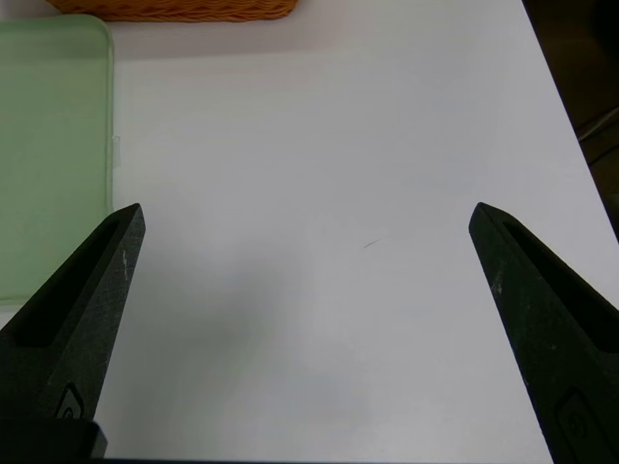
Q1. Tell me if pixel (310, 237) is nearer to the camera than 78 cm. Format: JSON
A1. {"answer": true}

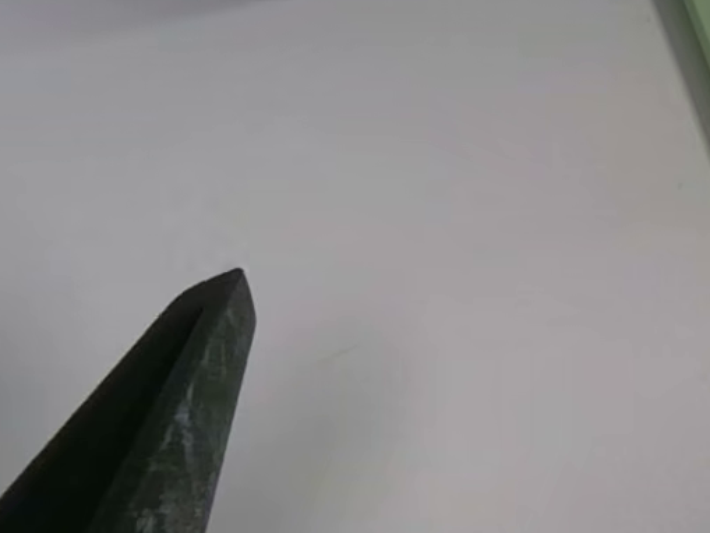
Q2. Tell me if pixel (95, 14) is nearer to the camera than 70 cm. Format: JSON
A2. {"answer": true}

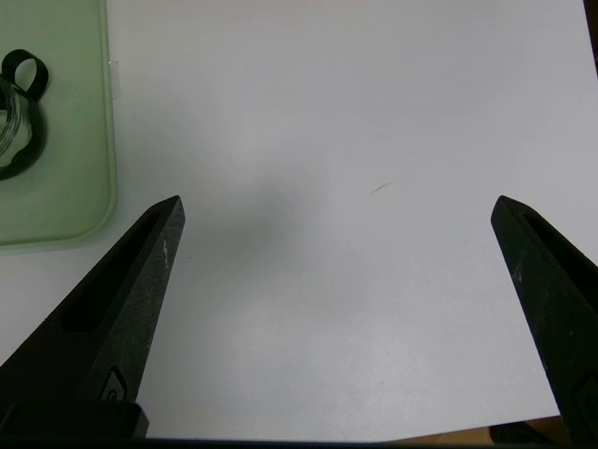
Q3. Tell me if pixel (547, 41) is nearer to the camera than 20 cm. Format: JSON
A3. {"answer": false}

